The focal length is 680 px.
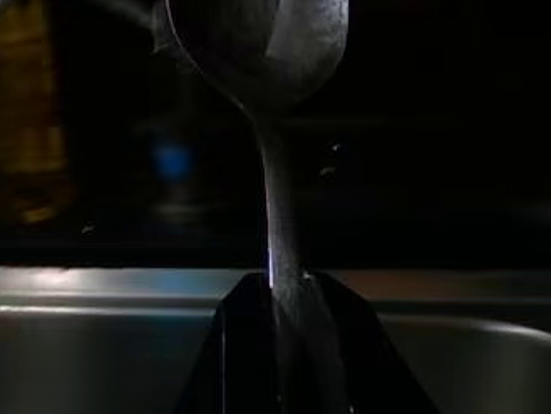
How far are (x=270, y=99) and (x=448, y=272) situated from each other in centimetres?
29.8

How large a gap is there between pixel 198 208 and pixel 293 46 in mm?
311

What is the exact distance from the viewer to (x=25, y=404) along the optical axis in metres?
0.414

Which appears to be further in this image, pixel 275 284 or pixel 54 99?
pixel 54 99

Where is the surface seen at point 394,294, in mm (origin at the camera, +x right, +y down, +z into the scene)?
(66, 49, 390)

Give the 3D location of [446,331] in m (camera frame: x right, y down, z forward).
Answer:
(0.092, 0.067, 0.378)

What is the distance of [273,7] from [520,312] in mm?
300

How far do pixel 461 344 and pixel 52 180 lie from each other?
0.278 m

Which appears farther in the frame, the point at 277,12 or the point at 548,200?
the point at 548,200

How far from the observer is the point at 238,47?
0.419 feet

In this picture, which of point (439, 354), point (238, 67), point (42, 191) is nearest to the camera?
point (238, 67)

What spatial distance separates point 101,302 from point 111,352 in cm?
3.1

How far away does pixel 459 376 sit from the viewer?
0.382 m

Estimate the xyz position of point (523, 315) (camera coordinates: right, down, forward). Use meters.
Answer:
(0.133, 0.059, 0.380)

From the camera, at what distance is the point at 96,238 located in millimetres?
428

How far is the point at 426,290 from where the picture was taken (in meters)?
0.391

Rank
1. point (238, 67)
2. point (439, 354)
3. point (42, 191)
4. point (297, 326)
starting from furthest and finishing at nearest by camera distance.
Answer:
1. point (42, 191)
2. point (439, 354)
3. point (238, 67)
4. point (297, 326)

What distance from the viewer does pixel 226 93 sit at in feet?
0.408

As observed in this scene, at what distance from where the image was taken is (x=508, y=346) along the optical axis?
0.372 metres

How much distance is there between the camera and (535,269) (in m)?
0.398

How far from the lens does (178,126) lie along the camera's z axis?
1.252 feet

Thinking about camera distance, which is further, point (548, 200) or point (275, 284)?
point (548, 200)

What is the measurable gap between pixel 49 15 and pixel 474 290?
0.976 ft
